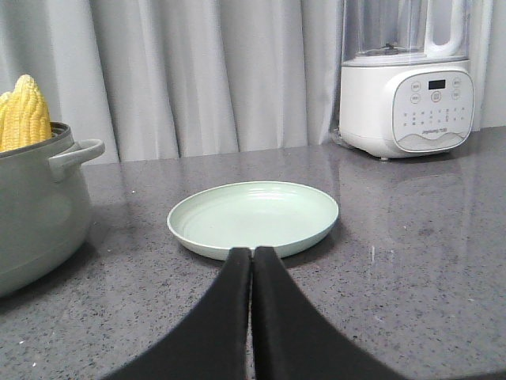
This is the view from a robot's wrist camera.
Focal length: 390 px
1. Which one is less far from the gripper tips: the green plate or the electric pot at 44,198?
electric pot
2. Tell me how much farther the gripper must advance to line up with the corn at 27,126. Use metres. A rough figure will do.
0.32
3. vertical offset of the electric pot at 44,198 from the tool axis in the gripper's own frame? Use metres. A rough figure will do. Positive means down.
0.08
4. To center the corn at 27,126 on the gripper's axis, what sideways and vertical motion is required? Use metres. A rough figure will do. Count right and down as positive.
-0.24, 0.03
